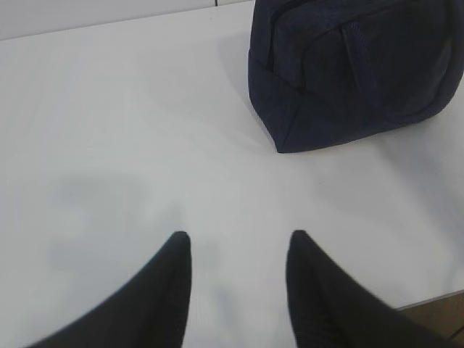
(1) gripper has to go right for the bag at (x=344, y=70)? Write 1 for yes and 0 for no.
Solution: 1
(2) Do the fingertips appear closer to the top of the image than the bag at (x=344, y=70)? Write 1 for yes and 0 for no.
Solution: 0
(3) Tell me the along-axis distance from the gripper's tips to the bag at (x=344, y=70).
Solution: Approximately 9.3 in
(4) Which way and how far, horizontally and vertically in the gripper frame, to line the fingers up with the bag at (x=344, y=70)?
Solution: Right by 3.9 in, up by 1.3 in
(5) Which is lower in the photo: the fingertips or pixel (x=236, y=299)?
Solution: Pixel (x=236, y=299)
